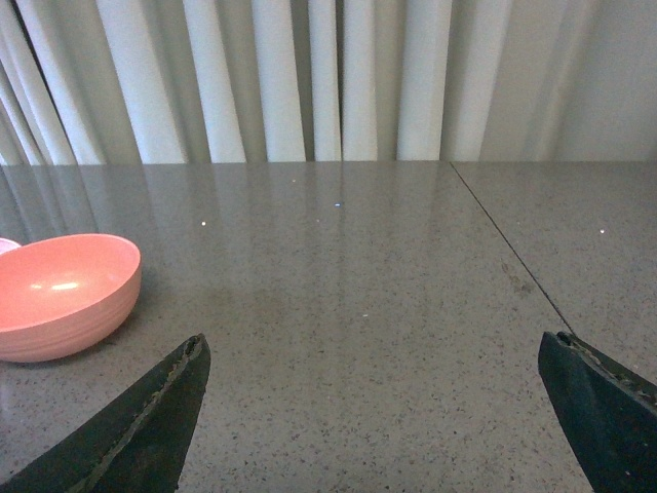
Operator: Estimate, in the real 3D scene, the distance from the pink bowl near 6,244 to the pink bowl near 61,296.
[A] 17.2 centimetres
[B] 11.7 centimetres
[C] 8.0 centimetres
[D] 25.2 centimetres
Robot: [B] 11.7 centimetres
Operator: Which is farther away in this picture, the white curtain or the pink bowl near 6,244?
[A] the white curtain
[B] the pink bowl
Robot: [A] the white curtain
